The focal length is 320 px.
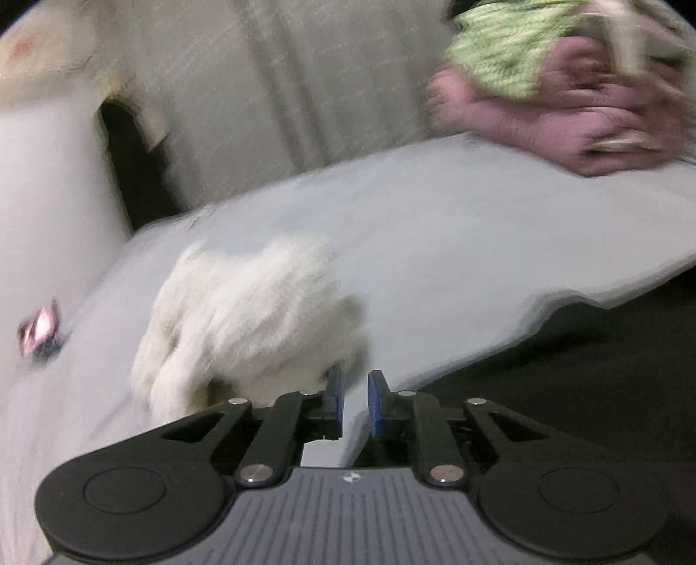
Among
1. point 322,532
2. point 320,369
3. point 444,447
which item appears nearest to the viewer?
point 322,532

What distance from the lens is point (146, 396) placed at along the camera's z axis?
11.20 inches

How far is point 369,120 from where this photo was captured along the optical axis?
1.833 m

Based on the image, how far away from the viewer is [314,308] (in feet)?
0.745

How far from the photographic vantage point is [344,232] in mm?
533

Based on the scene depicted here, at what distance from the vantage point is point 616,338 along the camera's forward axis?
7.91 inches

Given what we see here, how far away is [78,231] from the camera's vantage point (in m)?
1.305

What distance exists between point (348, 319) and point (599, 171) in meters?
0.598

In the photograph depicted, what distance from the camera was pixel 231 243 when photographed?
0.671m

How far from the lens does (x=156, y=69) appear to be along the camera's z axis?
149.5 cm

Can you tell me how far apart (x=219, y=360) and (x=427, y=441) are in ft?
0.618

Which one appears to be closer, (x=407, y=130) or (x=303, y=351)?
(x=303, y=351)

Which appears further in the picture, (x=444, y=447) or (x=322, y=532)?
(x=444, y=447)

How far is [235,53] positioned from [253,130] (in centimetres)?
57.1

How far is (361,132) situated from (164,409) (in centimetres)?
202.1

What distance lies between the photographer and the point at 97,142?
4.885 feet

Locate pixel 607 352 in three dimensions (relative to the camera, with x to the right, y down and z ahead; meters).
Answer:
(0.202, 0.040, 0.194)

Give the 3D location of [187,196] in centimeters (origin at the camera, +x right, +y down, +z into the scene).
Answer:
(-115.4, -74.6, 202.1)

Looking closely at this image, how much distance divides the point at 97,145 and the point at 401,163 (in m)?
2.044

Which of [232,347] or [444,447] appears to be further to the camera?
[232,347]

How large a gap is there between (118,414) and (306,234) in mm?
426

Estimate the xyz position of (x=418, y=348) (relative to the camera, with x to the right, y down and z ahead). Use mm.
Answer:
(59, 41, 273)

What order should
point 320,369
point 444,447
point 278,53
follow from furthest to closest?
point 278,53 → point 320,369 → point 444,447
